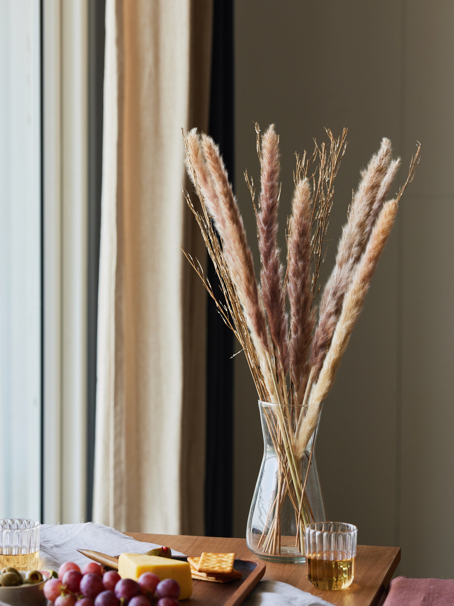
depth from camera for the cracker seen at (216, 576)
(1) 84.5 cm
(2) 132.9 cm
(2)
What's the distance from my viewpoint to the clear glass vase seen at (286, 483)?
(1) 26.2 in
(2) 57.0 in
(2)
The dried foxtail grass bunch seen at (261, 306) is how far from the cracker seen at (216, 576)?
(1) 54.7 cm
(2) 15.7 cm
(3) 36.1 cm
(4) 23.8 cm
(3)
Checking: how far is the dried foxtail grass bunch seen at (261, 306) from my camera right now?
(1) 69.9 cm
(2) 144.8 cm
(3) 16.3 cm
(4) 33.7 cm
(2)
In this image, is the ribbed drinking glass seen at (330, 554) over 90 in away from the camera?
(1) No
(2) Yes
(1)
